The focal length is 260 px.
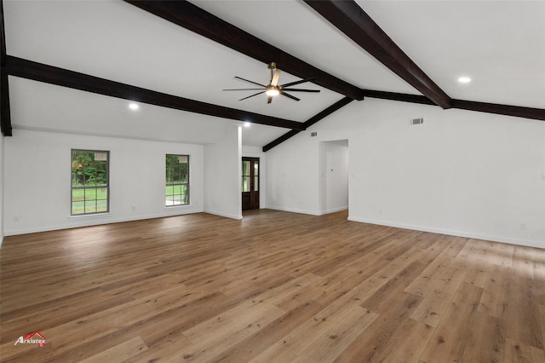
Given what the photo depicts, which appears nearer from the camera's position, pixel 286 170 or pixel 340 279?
pixel 340 279

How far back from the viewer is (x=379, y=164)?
6707mm

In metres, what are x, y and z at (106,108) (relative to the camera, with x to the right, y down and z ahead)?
(-3.56, -1.56, 5.49)

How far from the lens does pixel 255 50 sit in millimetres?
3748

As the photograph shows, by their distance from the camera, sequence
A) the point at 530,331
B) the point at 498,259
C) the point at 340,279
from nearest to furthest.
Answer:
the point at 530,331, the point at 340,279, the point at 498,259

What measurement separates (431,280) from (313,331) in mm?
1984

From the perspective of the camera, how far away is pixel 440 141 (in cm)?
574

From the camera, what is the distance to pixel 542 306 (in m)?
2.64

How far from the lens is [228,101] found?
6.12 m

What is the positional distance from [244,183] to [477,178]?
21.9 feet

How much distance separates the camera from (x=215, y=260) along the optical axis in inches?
158

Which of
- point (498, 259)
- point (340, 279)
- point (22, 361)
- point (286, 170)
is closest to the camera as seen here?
point (22, 361)

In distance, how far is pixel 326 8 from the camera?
2.39 m

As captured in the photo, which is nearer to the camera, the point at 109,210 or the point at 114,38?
the point at 114,38

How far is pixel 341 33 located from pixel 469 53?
154 centimetres

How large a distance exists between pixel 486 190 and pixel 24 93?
896 centimetres

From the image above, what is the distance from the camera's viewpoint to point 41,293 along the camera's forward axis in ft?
9.56

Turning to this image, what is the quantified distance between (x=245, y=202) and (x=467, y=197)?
6.48 meters

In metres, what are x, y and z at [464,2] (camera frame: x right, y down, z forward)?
(1.63, -1.52, 2.17)

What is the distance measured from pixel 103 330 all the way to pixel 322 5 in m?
3.48

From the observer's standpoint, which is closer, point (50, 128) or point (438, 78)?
point (438, 78)

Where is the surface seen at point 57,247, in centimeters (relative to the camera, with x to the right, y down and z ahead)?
(-398, 122, 473)

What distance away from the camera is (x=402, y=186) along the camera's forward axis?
633 centimetres
